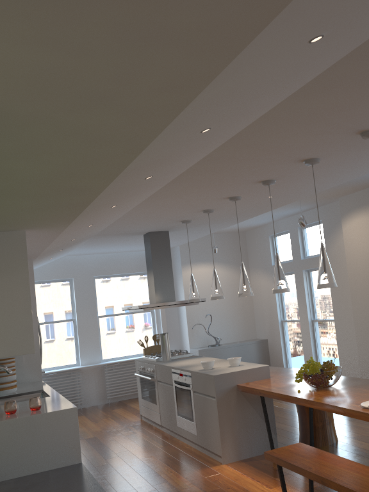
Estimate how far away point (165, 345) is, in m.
7.110
